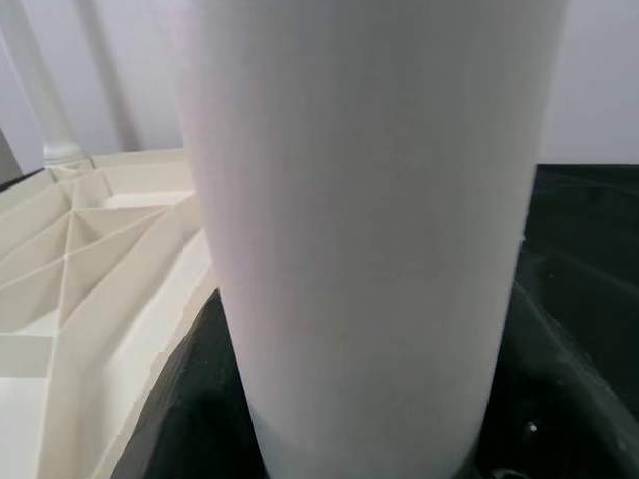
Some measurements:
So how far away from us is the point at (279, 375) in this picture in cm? approx. 5.4 cm
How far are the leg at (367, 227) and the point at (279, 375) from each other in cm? approx. 2.2 cm
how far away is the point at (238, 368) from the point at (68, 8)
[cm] approx. 62.7 cm
